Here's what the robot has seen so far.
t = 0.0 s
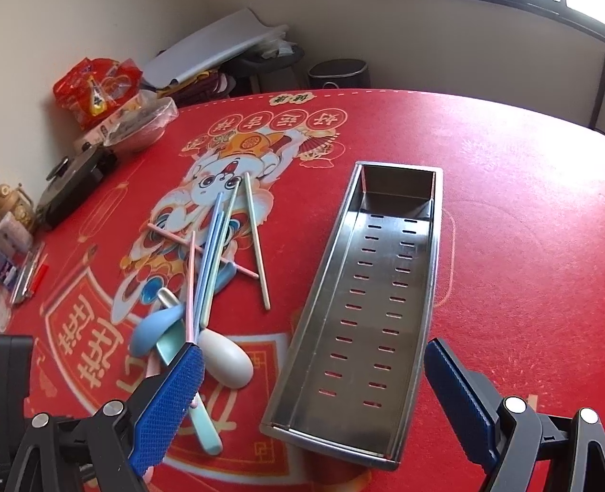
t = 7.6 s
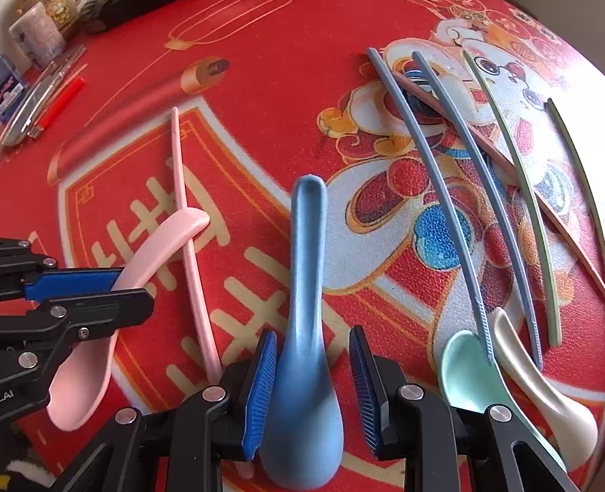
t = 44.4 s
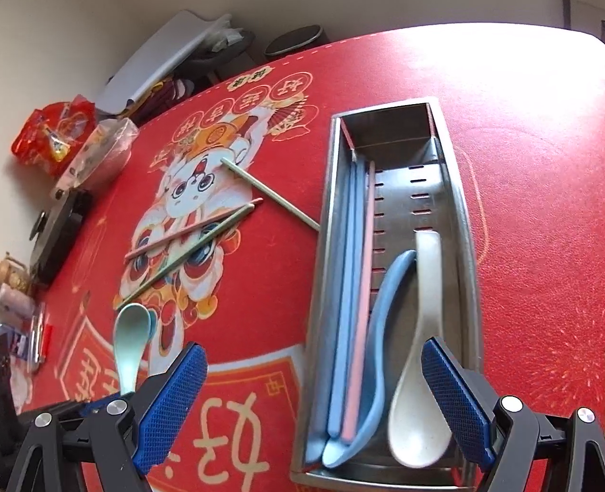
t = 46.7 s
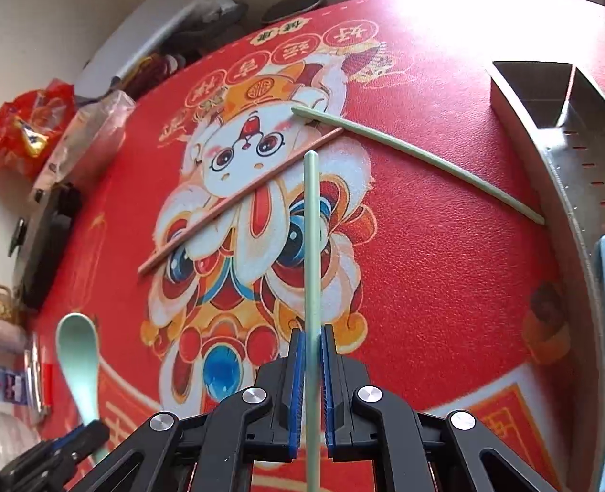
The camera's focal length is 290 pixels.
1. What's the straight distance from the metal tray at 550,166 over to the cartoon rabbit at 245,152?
9.5 in
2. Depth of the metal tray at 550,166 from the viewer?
4.2 in
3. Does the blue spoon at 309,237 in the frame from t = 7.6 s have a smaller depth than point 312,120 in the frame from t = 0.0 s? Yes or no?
yes
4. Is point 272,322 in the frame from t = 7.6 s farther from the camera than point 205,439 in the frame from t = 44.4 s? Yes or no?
no
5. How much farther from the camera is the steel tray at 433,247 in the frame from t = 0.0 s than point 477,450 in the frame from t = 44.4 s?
6.8 in
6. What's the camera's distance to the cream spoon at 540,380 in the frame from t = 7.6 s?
4.2 in
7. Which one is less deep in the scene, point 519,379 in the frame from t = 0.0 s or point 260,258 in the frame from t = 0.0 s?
point 519,379 in the frame from t = 0.0 s
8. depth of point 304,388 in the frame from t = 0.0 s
8.6 in
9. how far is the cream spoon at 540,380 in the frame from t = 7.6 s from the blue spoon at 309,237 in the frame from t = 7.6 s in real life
5.8 in
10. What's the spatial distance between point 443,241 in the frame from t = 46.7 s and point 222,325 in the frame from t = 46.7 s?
6.1 in
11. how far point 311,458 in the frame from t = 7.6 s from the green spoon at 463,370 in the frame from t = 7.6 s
3.1 in
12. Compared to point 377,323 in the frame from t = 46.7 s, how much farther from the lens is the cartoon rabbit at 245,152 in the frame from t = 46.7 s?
4.3 in
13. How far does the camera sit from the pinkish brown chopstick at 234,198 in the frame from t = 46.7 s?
9.3 in
